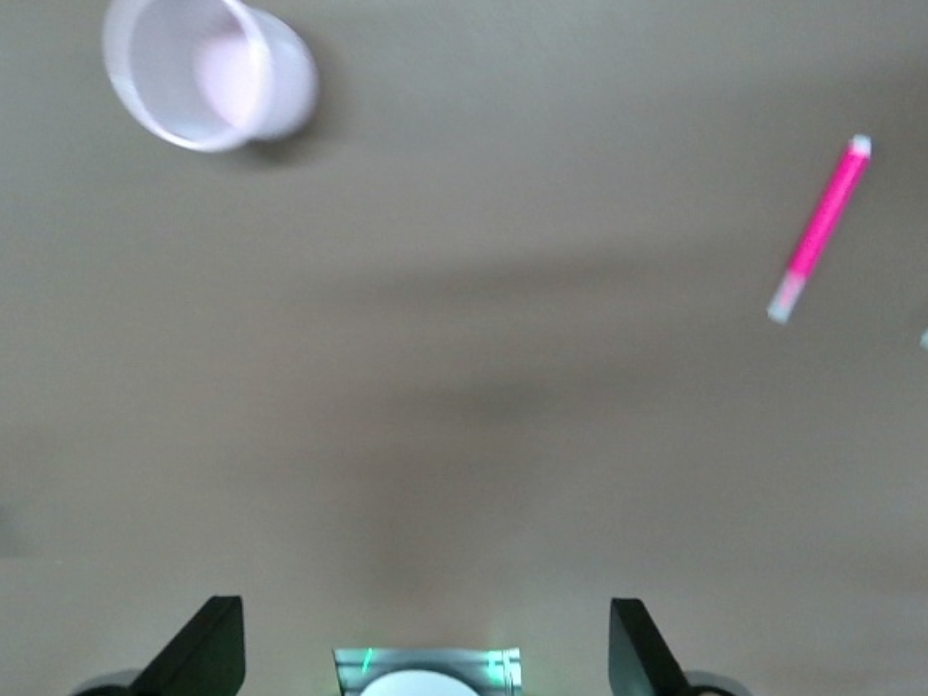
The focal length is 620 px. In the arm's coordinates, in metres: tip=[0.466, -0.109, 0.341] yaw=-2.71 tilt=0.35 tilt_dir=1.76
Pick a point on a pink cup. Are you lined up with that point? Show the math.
Pink cup: pixel (207, 66)
Where the gripper would land: (490, 271)
Error right in the picture ≈ -0.190 m
Error up in the picture ≈ 0.147 m
Picture right, in the arm's axes = (cos(yaw), sin(yaw)) = (cos(-2.71), sin(-2.71)) = (-0.908, -0.418)
Picture up, in the arm's axes = (-sin(yaw), cos(yaw)) = (0.418, -0.908)
Move = error right · picture right + error up · picture up = -0.190 · (-0.908, -0.418) + 0.147 · (0.418, -0.908) = (0.234, -0.054) m
Goal = tip + move = (0.466, -0.109) + (0.234, -0.054) = (0.700, -0.163) m
Distance to move = √(0.234² + (-0.054)²) = 0.240 m
Lined up (within 0.02 m)? 0.240 ≥ 0.02, so no
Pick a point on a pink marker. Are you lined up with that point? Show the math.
Pink marker: pixel (819, 230)
Where the gripper would land: (490, 271)
Error right in the picture ≈ 0.237 m
Error up in the picture ≈ 0.033 m
Picture right, in the arm's axes = (cos(yaw), sin(yaw)) = (cos(-2.71), sin(-2.71)) = (-0.908, -0.418)
Picture up, in the arm's axes = (-sin(yaw), cos(yaw)) = (0.418, -0.908)
Move = error right · picture right + error up · picture up = 0.237 · (-0.908, -0.418) + 0.033 · (0.418, -0.908) = (-0.201, -0.129) m
Goal = tip + move = (0.466, -0.109) + (-0.201, -0.129) = (0.265, -0.238) m
Distance to move = √((-0.201)² + (-0.129)²) = 0.239 m
Lined up (within 0.02 m)? 0.239 ≥ 0.02, so no
